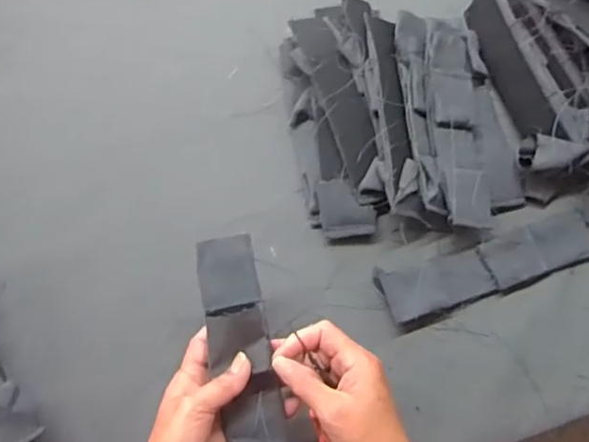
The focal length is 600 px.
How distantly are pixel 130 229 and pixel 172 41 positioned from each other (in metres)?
0.191

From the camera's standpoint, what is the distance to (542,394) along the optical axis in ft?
1.773

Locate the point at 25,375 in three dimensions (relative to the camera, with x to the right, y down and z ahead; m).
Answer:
(-0.242, 0.139, 0.532)

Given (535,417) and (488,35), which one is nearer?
(535,417)

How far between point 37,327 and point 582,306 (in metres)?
0.496

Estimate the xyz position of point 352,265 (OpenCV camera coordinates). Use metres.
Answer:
(0.054, 0.042, 0.567)

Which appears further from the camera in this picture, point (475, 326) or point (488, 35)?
point (488, 35)

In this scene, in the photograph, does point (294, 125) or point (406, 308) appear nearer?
point (406, 308)

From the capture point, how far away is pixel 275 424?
444mm

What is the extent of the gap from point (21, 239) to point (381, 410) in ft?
1.233

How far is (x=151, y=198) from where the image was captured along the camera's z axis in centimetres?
56.7

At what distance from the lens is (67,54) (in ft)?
1.945

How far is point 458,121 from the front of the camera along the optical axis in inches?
22.17

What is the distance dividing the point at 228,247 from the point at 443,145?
22.4 cm

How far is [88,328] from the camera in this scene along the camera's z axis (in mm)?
545

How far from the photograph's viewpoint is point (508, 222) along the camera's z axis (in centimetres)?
56.6

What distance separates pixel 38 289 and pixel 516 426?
0.451m

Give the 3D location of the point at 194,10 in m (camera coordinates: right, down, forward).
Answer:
(-0.100, -0.210, 0.607)

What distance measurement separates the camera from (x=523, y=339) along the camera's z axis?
1.807 feet

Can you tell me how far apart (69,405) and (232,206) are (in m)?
0.233

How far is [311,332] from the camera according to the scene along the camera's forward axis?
42.2 cm
